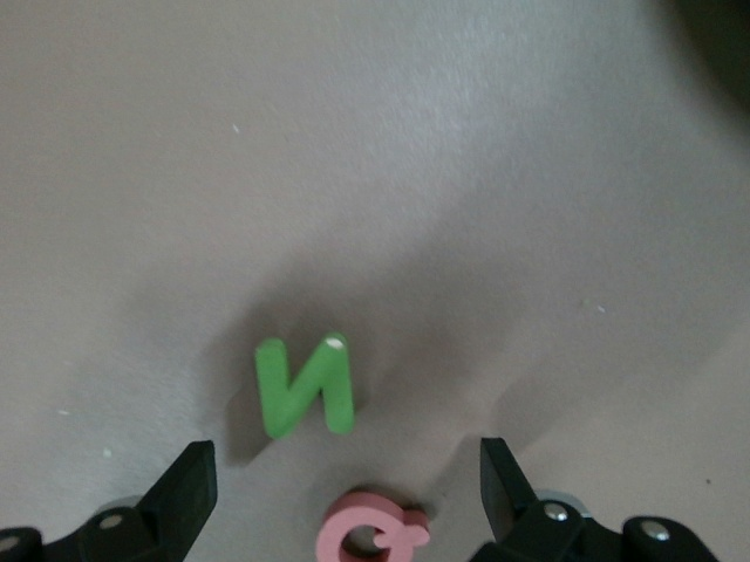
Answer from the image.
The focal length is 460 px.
**If a gripper meant to grasp the rightmost of the pink letter at <402, 532> or the green letter at <285, 398> in the image slipped onto the other one, which did it end up grasping?**
the green letter

**In a Ken Burns effect going from the pink letter at <402, 532> to the green letter at <285, 398>, does the view drift right or left?**
left

